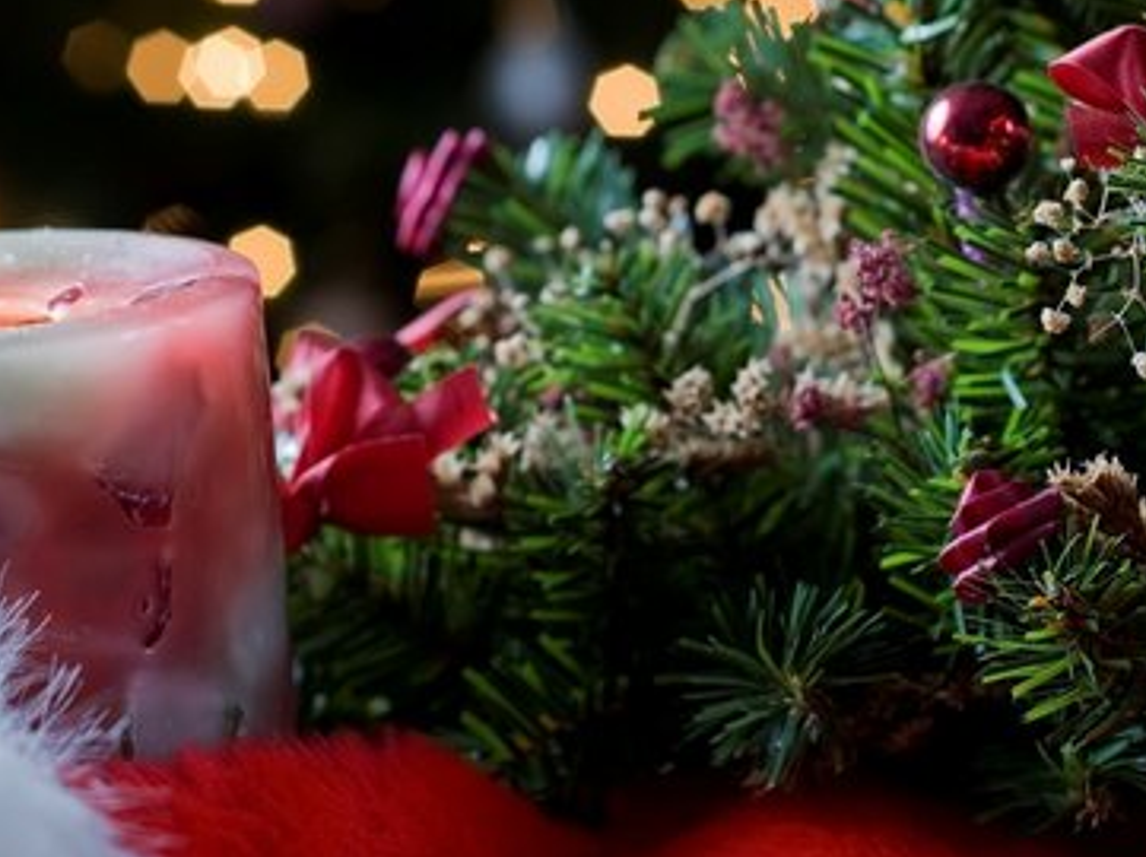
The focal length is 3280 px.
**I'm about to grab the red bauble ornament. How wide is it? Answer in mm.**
roughly 14 mm

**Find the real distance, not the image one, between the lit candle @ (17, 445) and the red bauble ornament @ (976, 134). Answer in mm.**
roughly 129 mm

